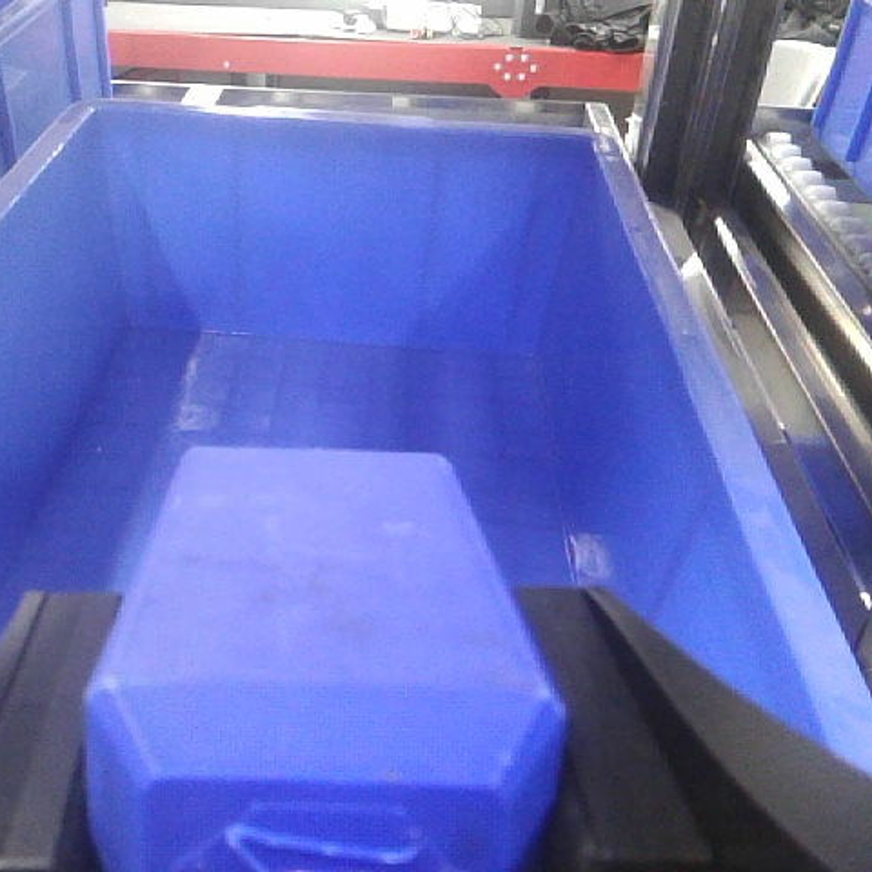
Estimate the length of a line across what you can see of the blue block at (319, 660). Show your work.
Real size ≈ 3.7 cm
Edge pixels: (102, 660), (538, 660)
Size in pixels = 538 − 102 = 436 px
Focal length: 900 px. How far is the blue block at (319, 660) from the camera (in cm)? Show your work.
Distance from the camera = focal length × real size / size in pixels = 900 × 3.7 / 436 = 7.6 cm
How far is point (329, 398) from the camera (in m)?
0.62
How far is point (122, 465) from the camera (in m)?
0.56
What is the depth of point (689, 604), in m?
0.34
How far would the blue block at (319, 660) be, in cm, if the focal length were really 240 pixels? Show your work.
Distance from the camera = focal length × real size / size in pixels = 240 × 3.7 / 436 = 2.0 cm
